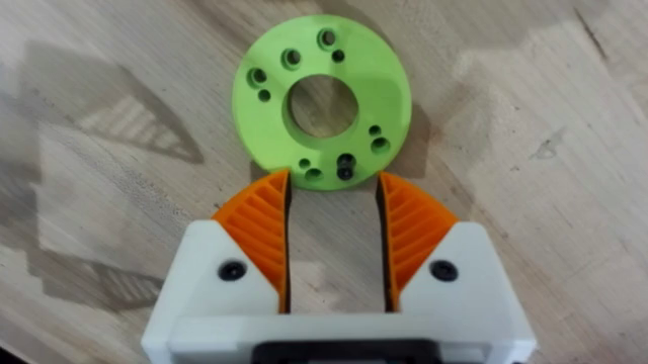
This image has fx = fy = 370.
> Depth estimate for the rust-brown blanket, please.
I don't see a rust-brown blanket.
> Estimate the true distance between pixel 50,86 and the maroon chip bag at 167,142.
I'd need a view that shows the maroon chip bag, and this one doesn't.
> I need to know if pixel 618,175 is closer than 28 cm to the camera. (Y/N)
Y
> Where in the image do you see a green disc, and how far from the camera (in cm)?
320,101, 19.6 cm
